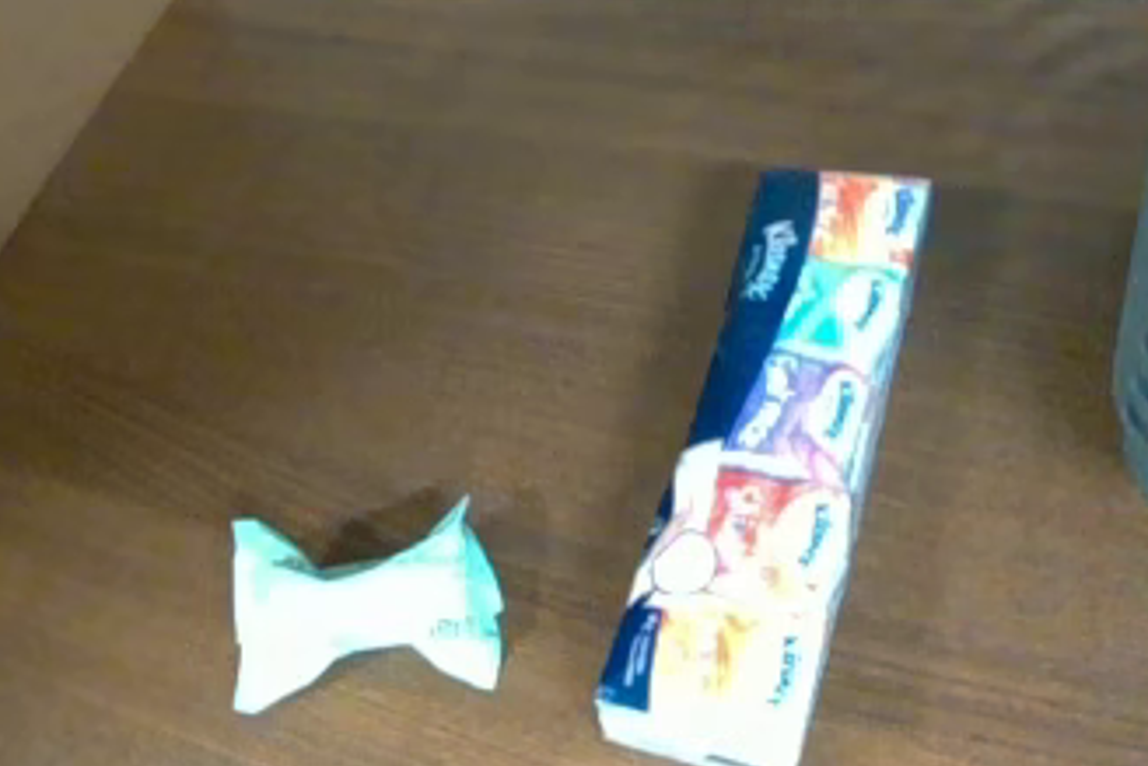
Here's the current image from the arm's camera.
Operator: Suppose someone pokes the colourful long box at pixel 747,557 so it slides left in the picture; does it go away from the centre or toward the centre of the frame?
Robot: toward the centre
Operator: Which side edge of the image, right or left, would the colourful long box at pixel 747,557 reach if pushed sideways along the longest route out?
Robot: left
